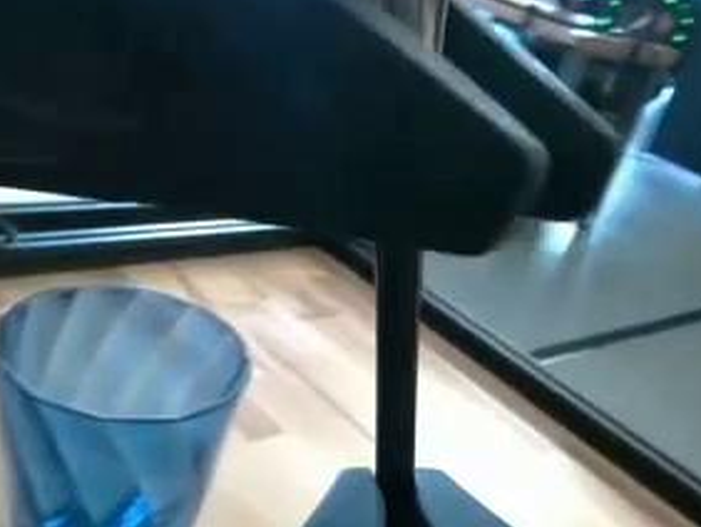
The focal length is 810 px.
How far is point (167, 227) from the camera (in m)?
0.600
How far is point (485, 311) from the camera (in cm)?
267.9
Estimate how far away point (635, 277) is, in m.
3.320
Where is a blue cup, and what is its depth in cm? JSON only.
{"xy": [123, 369], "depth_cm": 31.7}
